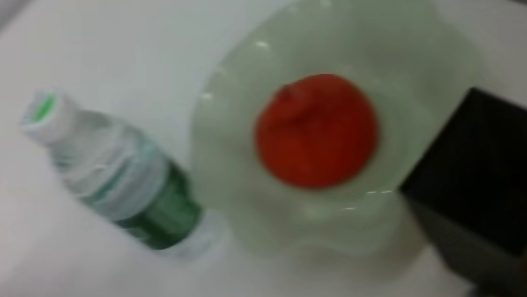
Does the width of the bottle at (116,175) exceed 100 millimeters?
=> No
How far into the scene is the bottle at (116,175), counting from the camera? Tell me briefly.
=> Depth: 446 millimeters.
Need depth of the plate at (422,52) from the camera. Tell me briefly.
=> Somewhere near 505 millimeters.
